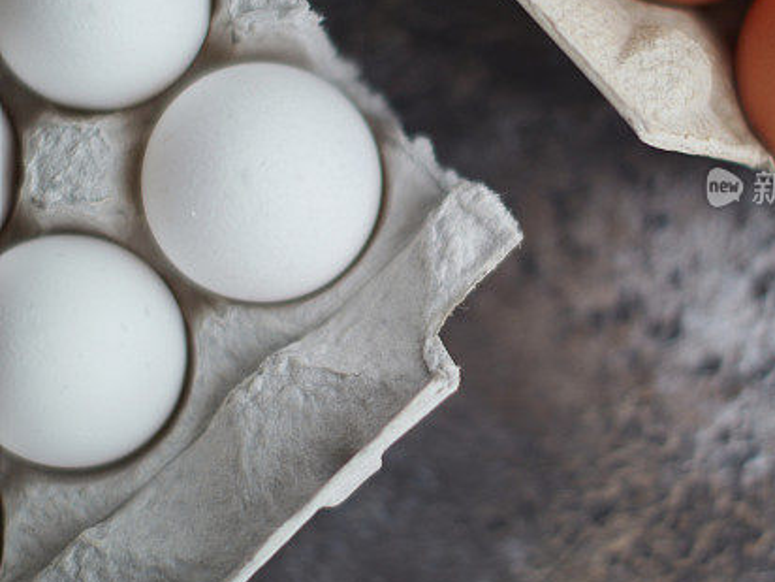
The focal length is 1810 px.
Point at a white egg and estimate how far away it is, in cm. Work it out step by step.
Location: (262, 181)
Endpoints: (168, 104), (354, 258)
Span in pixels = √((354 − 168)² + (258 − 104)²) = 241 px
Physical span ≈ 4.4 cm
Distance = focal length × physical span / span in pixels = 1810 × 4.4 / 241 = 33.0 cm
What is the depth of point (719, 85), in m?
0.33
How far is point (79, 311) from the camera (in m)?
0.33
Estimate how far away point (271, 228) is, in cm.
32.8
